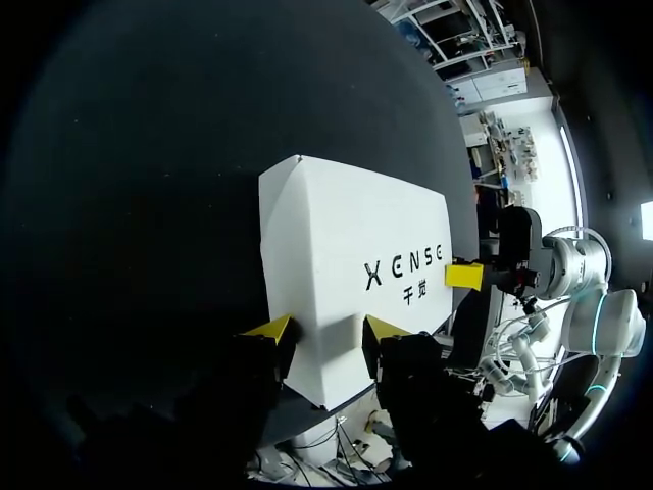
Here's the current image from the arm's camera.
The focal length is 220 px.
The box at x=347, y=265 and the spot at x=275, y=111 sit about 115 mm from each other.
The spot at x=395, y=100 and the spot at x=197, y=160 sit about 264 mm from each other.
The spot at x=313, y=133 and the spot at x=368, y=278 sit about 113 mm from each other.
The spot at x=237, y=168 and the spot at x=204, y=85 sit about 66 mm from each other.
